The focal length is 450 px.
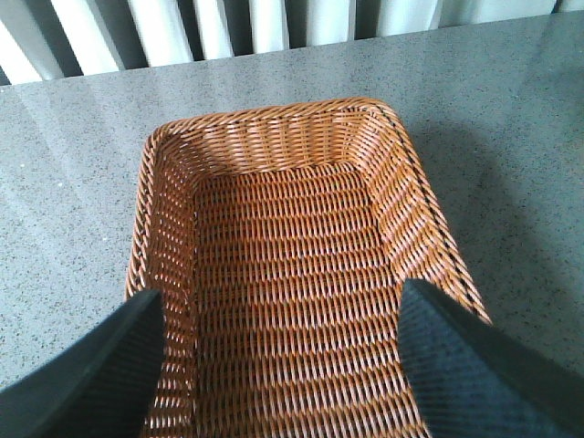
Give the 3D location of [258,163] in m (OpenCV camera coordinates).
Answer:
(-0.035, -0.036, 0.462)

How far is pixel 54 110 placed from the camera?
0.57m

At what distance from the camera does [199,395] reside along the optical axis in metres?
0.33

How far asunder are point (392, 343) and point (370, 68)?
1.253 ft

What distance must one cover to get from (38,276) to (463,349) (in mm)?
426

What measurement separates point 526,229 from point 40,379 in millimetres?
436

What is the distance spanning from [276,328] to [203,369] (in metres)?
0.06

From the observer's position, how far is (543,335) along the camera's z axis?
357 mm

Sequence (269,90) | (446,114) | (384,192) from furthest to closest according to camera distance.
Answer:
(269,90)
(446,114)
(384,192)

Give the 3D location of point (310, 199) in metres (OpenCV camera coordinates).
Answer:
(0.018, 0.001, 0.438)

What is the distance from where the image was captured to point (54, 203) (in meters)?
0.47

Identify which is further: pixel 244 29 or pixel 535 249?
pixel 244 29

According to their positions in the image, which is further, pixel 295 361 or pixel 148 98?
pixel 148 98

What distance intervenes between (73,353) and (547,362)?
0.08 meters

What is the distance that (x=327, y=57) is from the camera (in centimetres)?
61.9

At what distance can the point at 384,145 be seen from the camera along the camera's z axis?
1.406 ft

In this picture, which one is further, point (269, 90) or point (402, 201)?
point (269, 90)

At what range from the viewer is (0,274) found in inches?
16.41

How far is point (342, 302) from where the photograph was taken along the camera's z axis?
36.8cm

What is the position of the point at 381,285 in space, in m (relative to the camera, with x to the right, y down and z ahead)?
(0.075, 0.073, 0.376)

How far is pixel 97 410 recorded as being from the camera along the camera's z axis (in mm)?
76

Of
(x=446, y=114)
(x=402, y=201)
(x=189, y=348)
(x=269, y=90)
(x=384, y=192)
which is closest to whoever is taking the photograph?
(x=189, y=348)

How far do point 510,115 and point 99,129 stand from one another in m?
0.49
